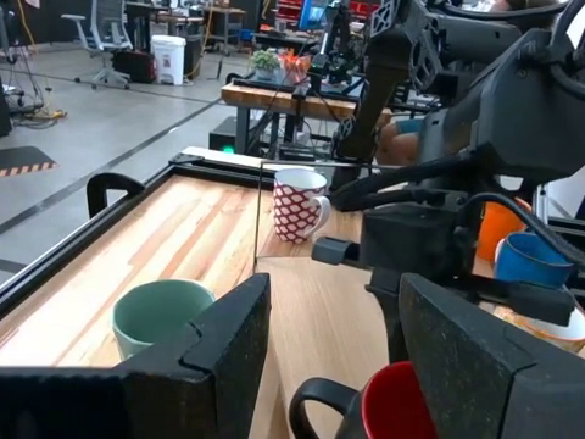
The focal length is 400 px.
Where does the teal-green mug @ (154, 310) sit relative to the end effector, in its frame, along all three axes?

left 15.8 centimeters, then down 15.5 centimeters, then forward 23.4 centimeters

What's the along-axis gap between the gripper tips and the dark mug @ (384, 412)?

9.5 centimeters

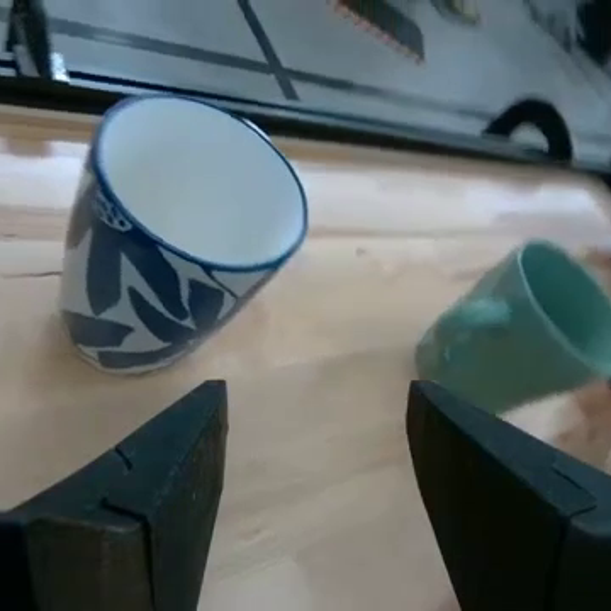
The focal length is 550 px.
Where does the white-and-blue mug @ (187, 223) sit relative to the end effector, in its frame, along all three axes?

left 5.1 centimeters, then up 0.6 centimeters, then forward 15.6 centimeters

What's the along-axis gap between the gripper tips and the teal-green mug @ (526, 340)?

17.5 centimeters

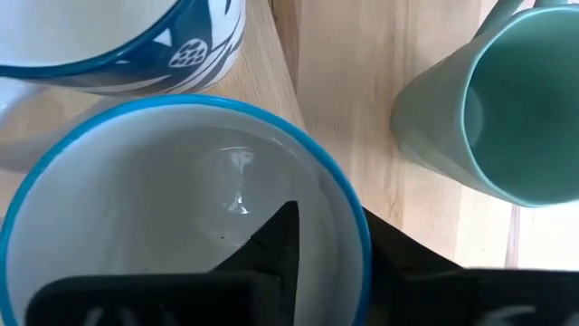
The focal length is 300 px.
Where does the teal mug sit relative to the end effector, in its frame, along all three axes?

right 13.0 centimeters, then up 1.2 centimeters, then forward 11.8 centimeters

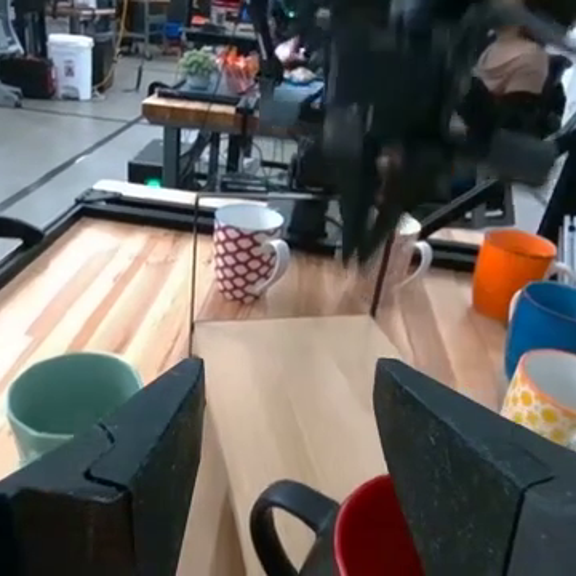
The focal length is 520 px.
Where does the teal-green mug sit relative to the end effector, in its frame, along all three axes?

left 14.3 centimeters, then down 14.4 centimeters, then forward 24.5 centimeters

